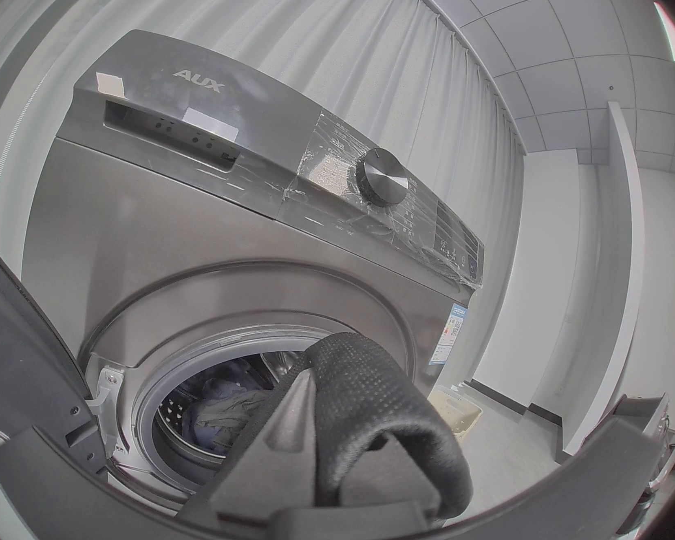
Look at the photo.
In camera coordinates, point [137, 258] has a depth of 12.0 cm.
Comparing point [441, 263] with point [378, 205], the object at greater depth is point [441, 263].
In the real scene, point [499, 287] and point [305, 185] are separated by 247.9 cm, point to point.
Point [499, 287] lies at roughly 192.9 cm from the camera.
The direct distance between point [378, 205] and point [245, 286] works out to 14.8 cm.
In this image, the depth of point [245, 286] is roughly 17.7 cm.
Weighing point [305, 185] against point [389, 322] for camera distance, the nearer is point [305, 185].
